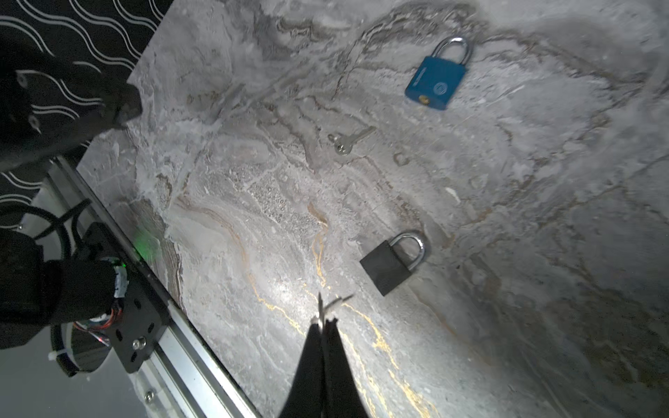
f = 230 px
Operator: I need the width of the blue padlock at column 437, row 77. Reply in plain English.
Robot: Close to 3.6 centimeters.
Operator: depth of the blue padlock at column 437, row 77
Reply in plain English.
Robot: 19.9 centimeters from the camera.
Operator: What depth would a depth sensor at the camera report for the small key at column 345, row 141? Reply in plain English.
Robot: I'd estimate 23.2 centimeters.
